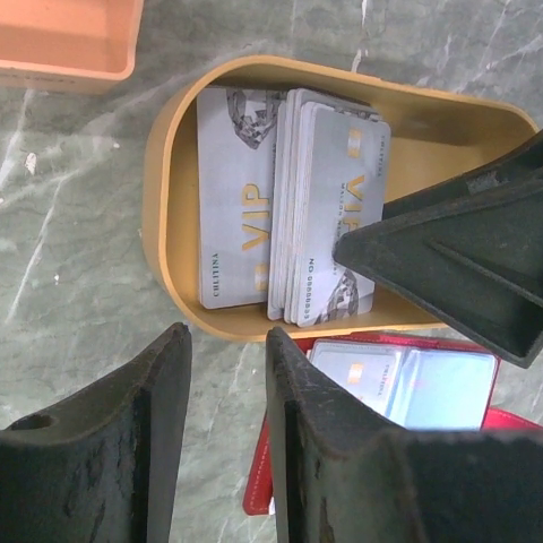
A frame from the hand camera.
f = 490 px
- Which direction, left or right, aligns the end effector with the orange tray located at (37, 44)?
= left
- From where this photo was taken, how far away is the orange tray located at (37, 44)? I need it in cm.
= 17.2
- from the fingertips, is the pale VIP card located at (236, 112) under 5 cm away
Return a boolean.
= False
